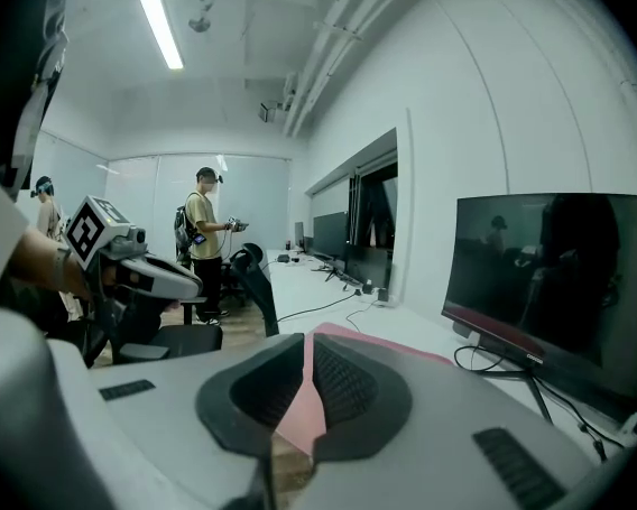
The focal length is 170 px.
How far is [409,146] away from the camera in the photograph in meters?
0.788

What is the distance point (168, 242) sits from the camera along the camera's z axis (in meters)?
2.231

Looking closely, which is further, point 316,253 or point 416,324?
point 316,253

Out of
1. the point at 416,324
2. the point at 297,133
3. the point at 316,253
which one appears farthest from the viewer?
the point at 297,133

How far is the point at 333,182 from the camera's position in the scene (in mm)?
2115

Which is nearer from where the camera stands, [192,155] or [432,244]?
[432,244]

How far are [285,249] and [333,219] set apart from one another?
6.379 feet

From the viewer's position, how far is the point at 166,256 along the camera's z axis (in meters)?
2.244

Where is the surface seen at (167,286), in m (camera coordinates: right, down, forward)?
(-0.176, 0.038, 0.154)

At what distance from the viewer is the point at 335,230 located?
1120mm

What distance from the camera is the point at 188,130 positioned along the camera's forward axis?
2001 millimetres

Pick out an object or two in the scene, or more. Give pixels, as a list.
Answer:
- mat [386,344]
- person [209,235]

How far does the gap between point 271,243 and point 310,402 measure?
2.769m

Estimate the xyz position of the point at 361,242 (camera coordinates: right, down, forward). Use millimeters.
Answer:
(450, -128, 1738)

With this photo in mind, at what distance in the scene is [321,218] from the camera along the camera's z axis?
1377 mm

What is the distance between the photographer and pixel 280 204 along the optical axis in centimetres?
283.1

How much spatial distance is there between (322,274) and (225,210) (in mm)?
2143

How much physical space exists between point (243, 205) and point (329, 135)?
1.722 metres
